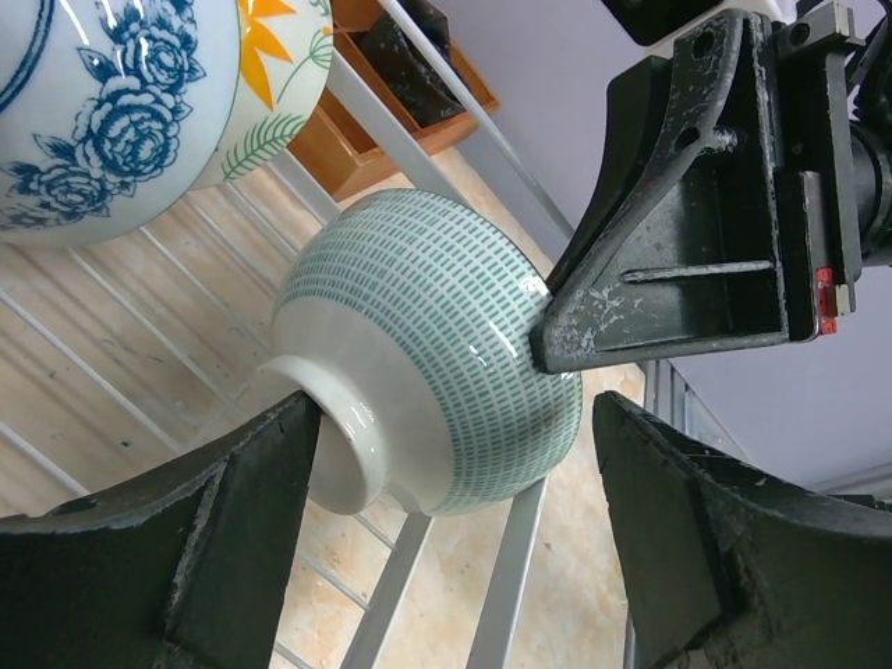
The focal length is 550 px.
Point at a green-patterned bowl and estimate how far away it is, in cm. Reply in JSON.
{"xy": [410, 305], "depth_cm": 13.9}
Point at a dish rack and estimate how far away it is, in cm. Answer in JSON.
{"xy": [57, 349], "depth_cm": 20.1}
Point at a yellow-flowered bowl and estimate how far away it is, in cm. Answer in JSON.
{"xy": [286, 34], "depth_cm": 18.3}
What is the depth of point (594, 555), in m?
0.374
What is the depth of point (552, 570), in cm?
33.8
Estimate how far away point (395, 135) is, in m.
0.231
